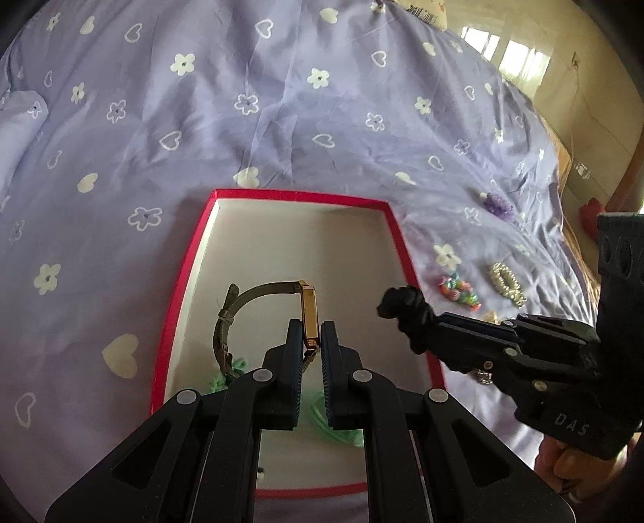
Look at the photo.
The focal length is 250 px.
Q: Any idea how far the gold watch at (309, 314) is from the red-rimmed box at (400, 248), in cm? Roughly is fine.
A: Approximately 17 cm.
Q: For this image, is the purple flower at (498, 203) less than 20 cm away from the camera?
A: Nope.
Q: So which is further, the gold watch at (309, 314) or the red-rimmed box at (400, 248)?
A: Probably the red-rimmed box.
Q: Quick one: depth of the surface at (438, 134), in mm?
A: Depth: 456 mm.
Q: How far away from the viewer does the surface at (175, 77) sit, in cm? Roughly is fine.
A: 27 cm.
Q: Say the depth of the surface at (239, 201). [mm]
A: About 277 mm from the camera.
